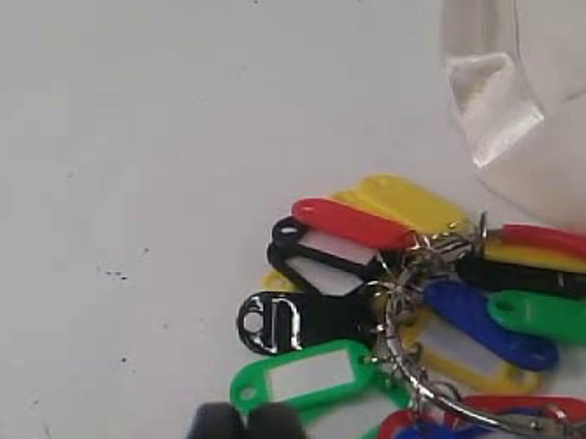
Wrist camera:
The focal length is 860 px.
Query: Need depth of the key tags seen at (499, 364) from the camera. Use a full sentence.
Result: The range from the camera to the key tags seen at (499, 364) is 28.0 centimetres.
Query: What's the range from the camera to the spot at pixel (402, 422)? Use a full sentence.
Result: The picture puts the spot at pixel (402, 422) at a depth of 26.3 centimetres.
Query: Distance from the spot at pixel (69, 144) to the key tags seen at (499, 364)? Use a full sentence.
Result: The distance from the key tags seen at (499, 364) to the spot at pixel (69, 144) is 21.1 centimetres.
Query: Would you say the spot at pixel (48, 62) lies more than 90 centimetres from where the camera is? Return a boolean.
Result: false
Query: hey which is further back, the spot at pixel (157, 164) or the spot at pixel (299, 16)
Use a full sentence.
Result: For the spot at pixel (157, 164) versus the spot at pixel (299, 16), the deeper object is the spot at pixel (299, 16).
Query: The spot at pixel (18, 48) — depth? Use a full sentence.
Result: From the lens, the spot at pixel (18, 48) is about 44.8 centimetres away.
Query: In this picture, how far from the camera is the spot at pixel (69, 144)? Use a full sentence.
Result: The spot at pixel (69, 144) has a depth from the camera of 38.3 centimetres.
